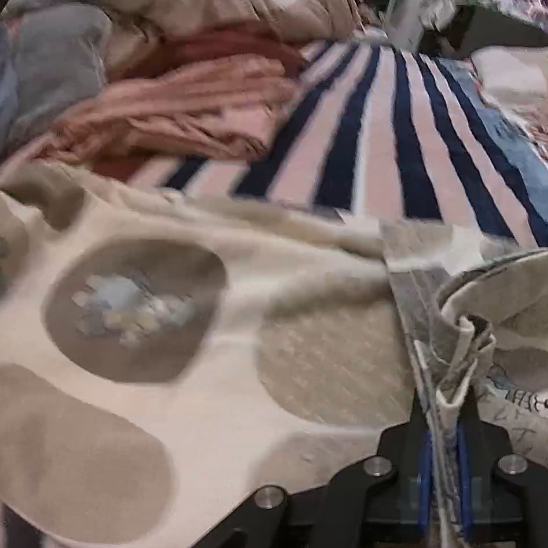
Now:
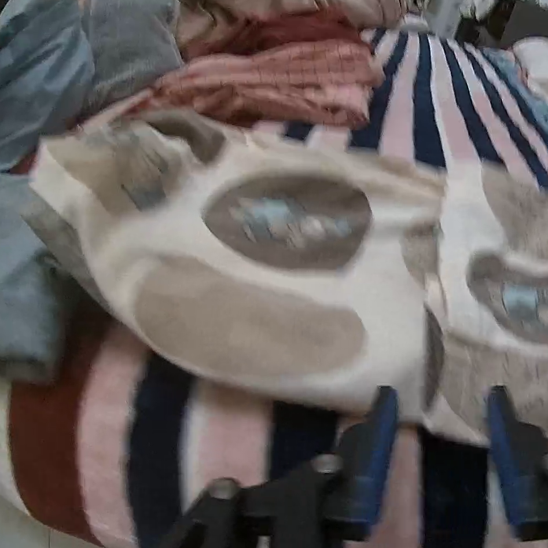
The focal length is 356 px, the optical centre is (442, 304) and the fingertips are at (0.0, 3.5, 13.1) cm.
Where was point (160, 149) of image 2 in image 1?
[1, 224]
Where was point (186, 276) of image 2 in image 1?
[9, 393]
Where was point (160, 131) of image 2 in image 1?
[12, 196]
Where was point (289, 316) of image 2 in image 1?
[99, 455]
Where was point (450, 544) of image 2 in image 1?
out of view
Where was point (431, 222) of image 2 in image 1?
[298, 297]
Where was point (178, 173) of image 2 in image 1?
[25, 251]
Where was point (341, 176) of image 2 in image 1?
[195, 236]
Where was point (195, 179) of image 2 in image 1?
[46, 254]
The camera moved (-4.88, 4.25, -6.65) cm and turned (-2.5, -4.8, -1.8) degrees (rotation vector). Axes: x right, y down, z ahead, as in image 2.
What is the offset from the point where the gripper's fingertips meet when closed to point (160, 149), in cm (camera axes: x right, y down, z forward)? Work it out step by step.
In image 1: (1, 224)
Lens distortion: too large to triangulate
Depth by eye ≈ 14.6 cm
Right of the camera ≈ -16.7 cm
Down from the camera ≈ -9.1 cm
From the fingertips = (right, down, depth) - fingertips = (-16.7, -9.1, 14.6) - (0.0, 3.5, 13.1) = (-16.7, -12.6, 1.5) cm
If I closed now, would that point be between the fingertips? no
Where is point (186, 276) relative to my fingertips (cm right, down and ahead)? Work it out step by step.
In image 1: (9, 393)
Lens distortion: too large to triangulate
Depth by eye ≈ 13.3 cm
Right of the camera ≈ -11.8 cm
Down from the camera ≈ -1.3 cm
From the fingertips = (right, down, depth) - fingertips = (-11.8, -1.3, 13.3) - (0.0, 3.5, 13.1) = (-11.8, -4.8, 0.2) cm
If I closed now, would that point be between the fingertips? no
